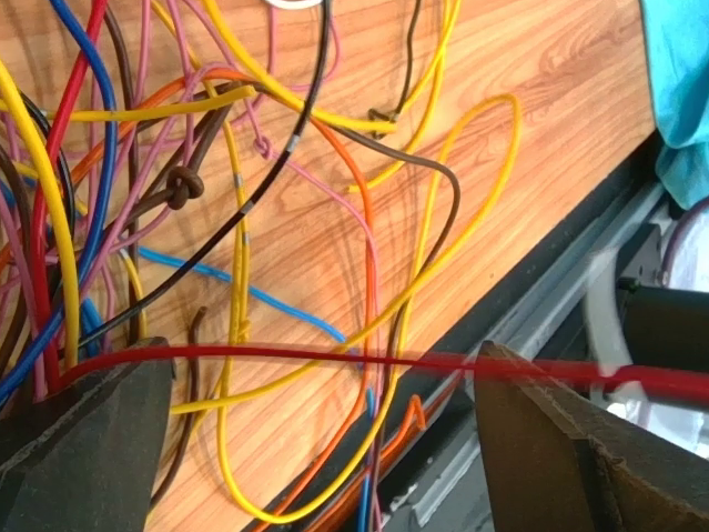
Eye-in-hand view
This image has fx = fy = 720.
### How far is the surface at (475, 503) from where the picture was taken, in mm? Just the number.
291

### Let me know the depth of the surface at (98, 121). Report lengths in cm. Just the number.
12.6

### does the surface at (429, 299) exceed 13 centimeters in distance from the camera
Yes

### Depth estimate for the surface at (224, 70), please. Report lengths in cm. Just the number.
15.6

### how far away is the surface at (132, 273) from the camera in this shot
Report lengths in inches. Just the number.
5.6

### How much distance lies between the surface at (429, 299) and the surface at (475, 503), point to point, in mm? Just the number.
96

